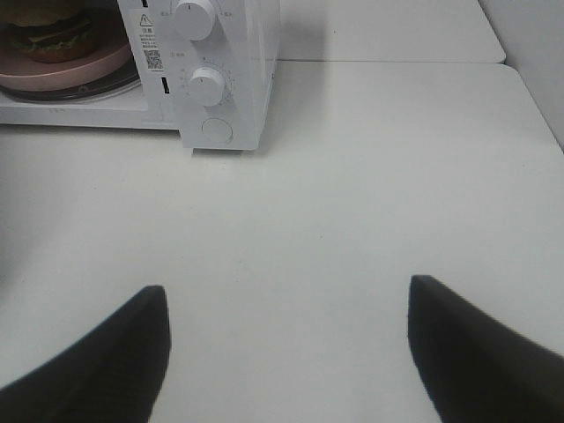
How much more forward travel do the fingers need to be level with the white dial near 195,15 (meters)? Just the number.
0.329
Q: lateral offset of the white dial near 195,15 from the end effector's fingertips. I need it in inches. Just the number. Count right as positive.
-2.8
